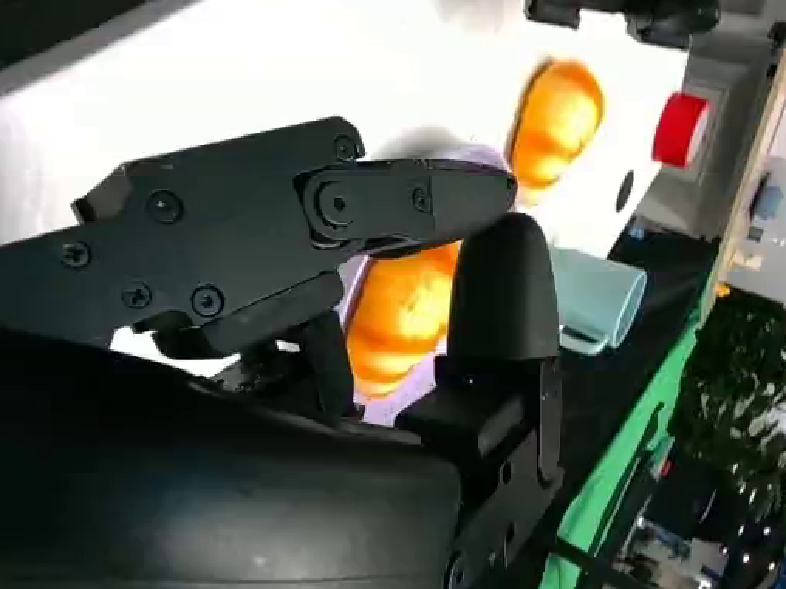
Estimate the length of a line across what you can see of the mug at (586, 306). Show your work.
Physical span ≈ 9.1 cm
Edges: (574, 350), (601, 258)
Span in pixels = √((601 - 574)² + (350 - 258)²) = 96 px
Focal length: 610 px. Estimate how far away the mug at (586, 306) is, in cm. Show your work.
Distance = focal length × physical span / span in pixels = 610 × 9.1 / 96 = 57.8 cm
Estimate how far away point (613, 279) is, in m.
0.55
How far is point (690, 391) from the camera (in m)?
3.94
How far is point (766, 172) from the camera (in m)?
2.14
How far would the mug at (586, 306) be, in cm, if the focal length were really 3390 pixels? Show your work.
Distance = focal length × physical span / span in pixels = 3390 × 9.1 / 96 = 321.3 cm
